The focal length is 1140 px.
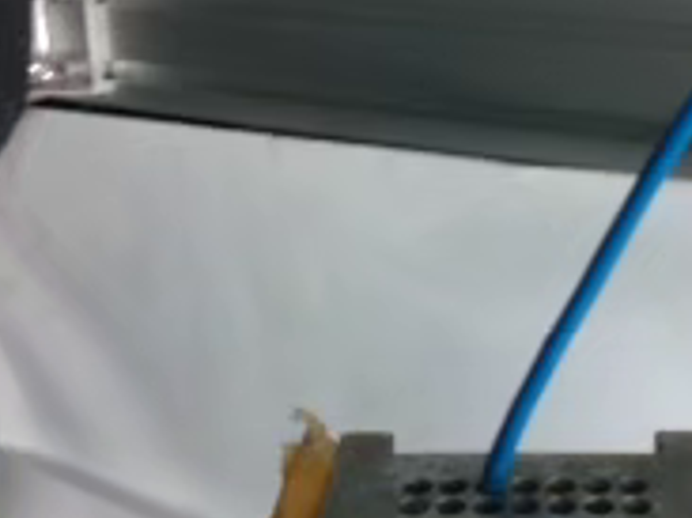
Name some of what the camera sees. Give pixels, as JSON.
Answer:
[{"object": "blue cable", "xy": [633, 209]}]

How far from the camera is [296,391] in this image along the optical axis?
0.454 m

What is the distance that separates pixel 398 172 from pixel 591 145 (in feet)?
0.240

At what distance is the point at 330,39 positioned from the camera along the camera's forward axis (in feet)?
1.334

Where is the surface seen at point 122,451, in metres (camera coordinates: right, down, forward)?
(-0.099, 0.086, 0.523)

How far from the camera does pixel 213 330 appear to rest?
1.549 feet

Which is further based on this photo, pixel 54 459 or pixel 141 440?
pixel 54 459

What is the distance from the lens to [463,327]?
1.313ft

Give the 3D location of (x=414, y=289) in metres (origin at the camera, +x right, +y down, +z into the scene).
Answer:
(0.024, 0.011, 0.409)

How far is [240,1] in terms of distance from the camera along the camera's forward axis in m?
0.426

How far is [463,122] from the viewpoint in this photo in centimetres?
38.4

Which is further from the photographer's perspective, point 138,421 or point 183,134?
point 138,421

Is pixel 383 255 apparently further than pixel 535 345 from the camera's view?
Yes

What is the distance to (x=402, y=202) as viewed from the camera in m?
0.403

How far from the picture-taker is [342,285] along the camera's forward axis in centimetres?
42.8

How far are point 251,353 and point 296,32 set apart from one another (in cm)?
12.9

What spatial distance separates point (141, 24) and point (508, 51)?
157mm

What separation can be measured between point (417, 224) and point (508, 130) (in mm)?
50
